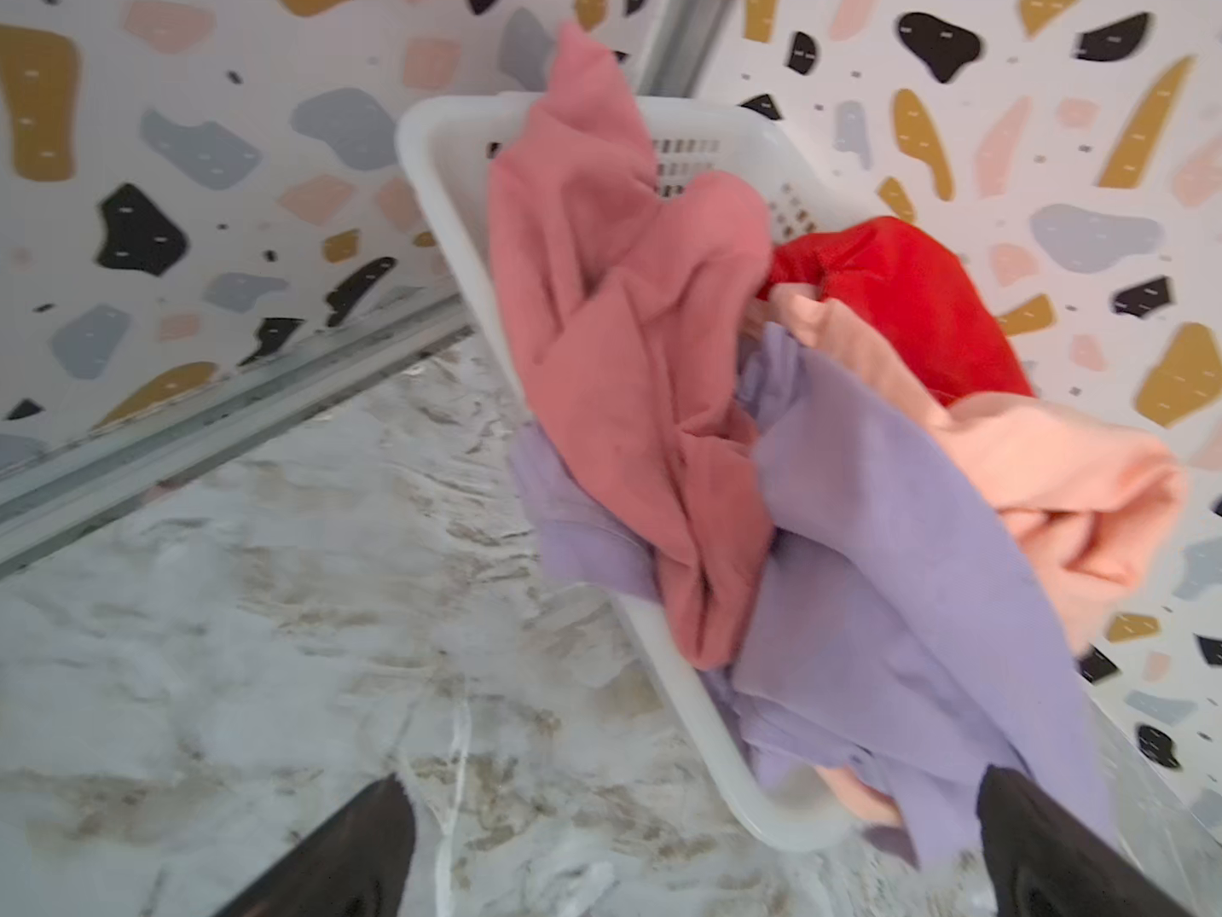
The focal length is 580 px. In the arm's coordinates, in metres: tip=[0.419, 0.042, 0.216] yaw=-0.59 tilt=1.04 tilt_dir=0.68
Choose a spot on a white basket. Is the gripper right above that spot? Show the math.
White basket: pixel (454, 129)
Going straight down, the gripper lands at: (484, 822)
Offset right in the image ~ -0.073 m
Offset up in the image ~ 0.259 m
Image right, in the arm's axes = (cos(yaw), sin(yaw)) = (cos(-0.59), sin(-0.59)) = (0.831, -0.556)
Image up, in the arm's axes = (-sin(yaw), cos(yaw)) = (0.556, 0.831)
Move = offset right * image right + offset up * image up = -0.073 * (0.831, -0.556) + 0.259 * (0.556, 0.831) = (0.083, 0.256) m
Target = tip + move = (0.419, 0.042) + (0.083, 0.256) = (0.502, 0.298) m
Distance to move = sqrt(0.083**2 + 0.256**2) = 0.269 m
Lined up (within 0.02 m)? 0.269 >= 0.02, so no
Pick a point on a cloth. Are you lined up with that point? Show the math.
Cloth: pixel (624, 275)
Going straight down, the gripper lands at: (484, 822)
Offset right in the image ~ 0.008 m
Offset up in the image ~ 0.203 m
Image right, in the arm's axes = (cos(yaw), sin(yaw)) = (cos(-0.59), sin(-0.59)) = (0.831, -0.556)
Image up, in the arm's axes = (-sin(yaw), cos(yaw)) = (0.556, 0.831)
Move = offset right * image right + offset up * image up = 0.008 * (0.831, -0.556) + 0.203 * (0.556, 0.831) = (0.120, 0.164) m
Target = tip + move = (0.419, 0.042) + (0.120, 0.164) = (0.539, 0.206) m
Distance to move = sqrt(0.120**2 + 0.164**2) = 0.203 m
Lined up (within 0.02 m)? 0.203 >= 0.02, so no
